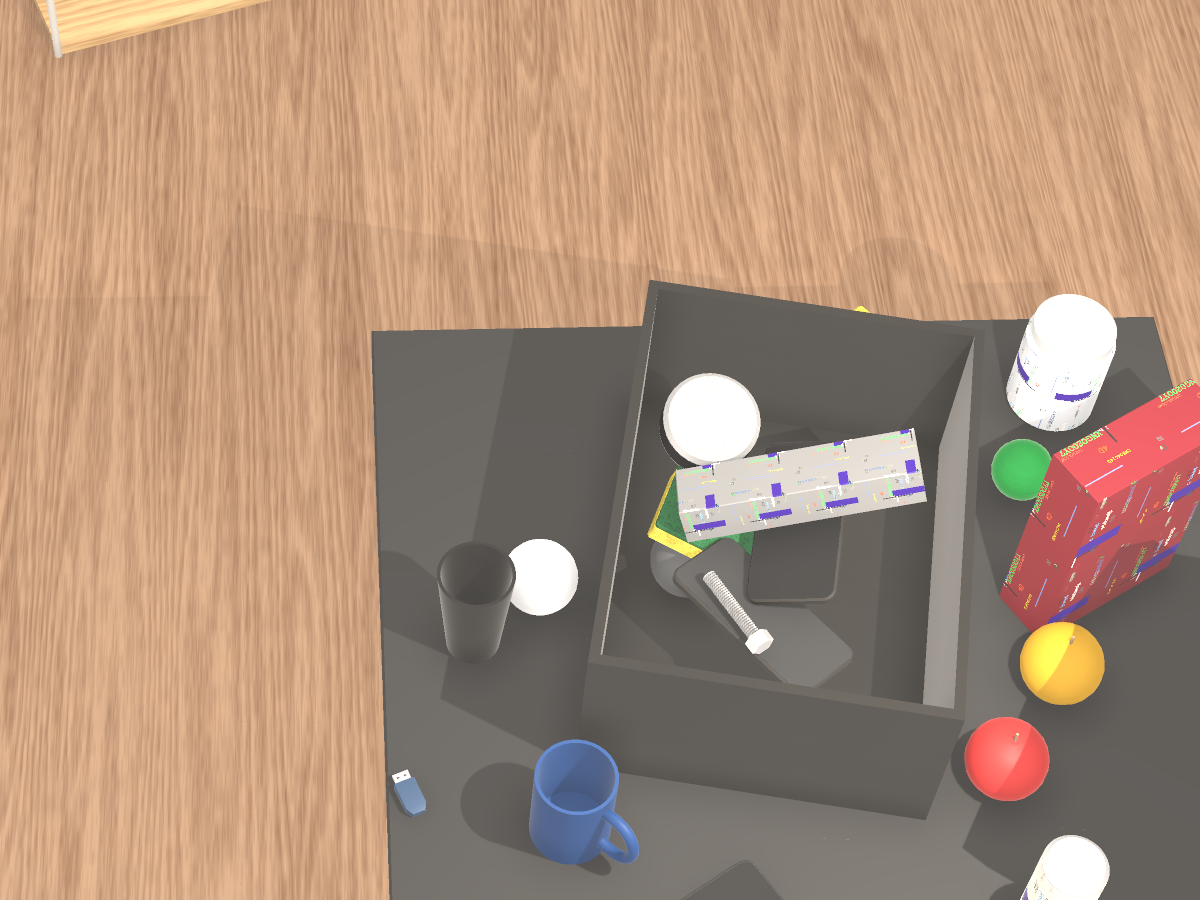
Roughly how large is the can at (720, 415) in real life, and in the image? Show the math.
Real span ≈ 8.7 cm
Endpoints: (659, 427), (758, 409)
Span in the image = sqrt((758 - 659)^2 + (427 - 409)^2) = 101 px
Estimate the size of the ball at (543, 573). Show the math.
Real span ≈ 6.5 cm
Endpoints: (542, 539), (545, 614)
Span in the image = sqrt((545 - 542)^2 + (614 - 539)^2) = 75 px
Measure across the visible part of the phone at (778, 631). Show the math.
Real span ≈ 15.6 cm
Endpoints: (696, 555), (829, 679)
Span in the image = sqrt((829 - 696)^2 + (679 - 555)^2) = 182 px
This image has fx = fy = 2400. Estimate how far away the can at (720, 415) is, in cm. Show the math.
Distance from the camera = focal length * real span / span in the image = 2400 * 8.7 / 101 = 206.7 cm
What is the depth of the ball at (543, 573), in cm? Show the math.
Distance from the camera = focal length * real span / span in the image = 2400 * 6.5 / 75 = 208.0 cm
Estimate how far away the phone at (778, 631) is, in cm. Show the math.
Distance from the camera = focal length * real span / span in the image = 2400 * 15.6 / 182 = 205.7 cm
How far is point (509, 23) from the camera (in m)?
3.417
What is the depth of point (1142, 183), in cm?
332.3
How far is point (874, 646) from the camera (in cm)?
211.9
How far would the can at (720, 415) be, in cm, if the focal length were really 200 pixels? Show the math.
Distance from the camera = focal length * real span / span in the image = 200 * 8.7 / 101 = 17.2 cm
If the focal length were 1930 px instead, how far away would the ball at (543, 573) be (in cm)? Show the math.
Distance from the camera = focal length * real span / span in the image = 1930 * 6.5 / 75 = 167.3 cm
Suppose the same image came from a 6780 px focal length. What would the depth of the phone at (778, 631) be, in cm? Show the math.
Distance from the camera = focal length * real span / span in the image = 6780 * 15.6 / 182 = 581.1 cm
